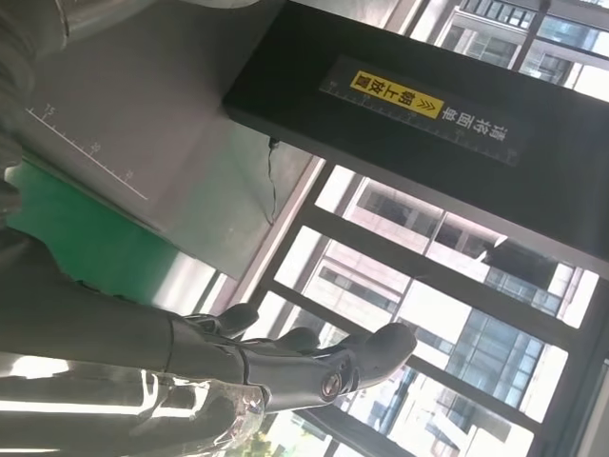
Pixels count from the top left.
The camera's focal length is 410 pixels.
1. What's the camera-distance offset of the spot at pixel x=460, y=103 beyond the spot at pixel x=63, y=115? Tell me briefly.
11.3 centimetres.
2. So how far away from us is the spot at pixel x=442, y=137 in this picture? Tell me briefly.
Approximately 38.7 centimetres.
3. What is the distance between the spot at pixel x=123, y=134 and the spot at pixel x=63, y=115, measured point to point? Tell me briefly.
Roughly 5.8 centimetres.
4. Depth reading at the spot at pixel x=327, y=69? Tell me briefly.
Estimated at 42.7 centimetres.
